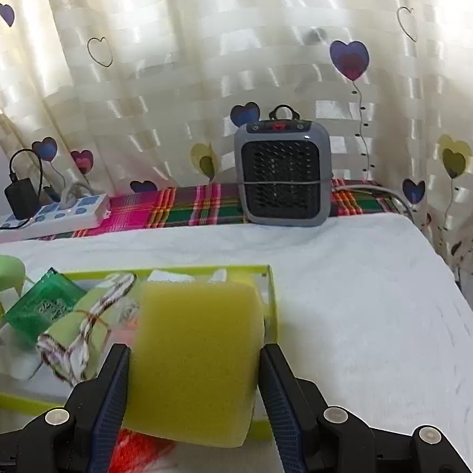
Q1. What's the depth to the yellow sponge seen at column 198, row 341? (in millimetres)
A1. About 104 mm.

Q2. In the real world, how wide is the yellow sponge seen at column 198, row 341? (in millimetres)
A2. About 41 mm.

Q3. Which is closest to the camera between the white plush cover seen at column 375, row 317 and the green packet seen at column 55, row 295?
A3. The white plush cover.

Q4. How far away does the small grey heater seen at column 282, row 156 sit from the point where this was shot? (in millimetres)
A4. About 363 mm.

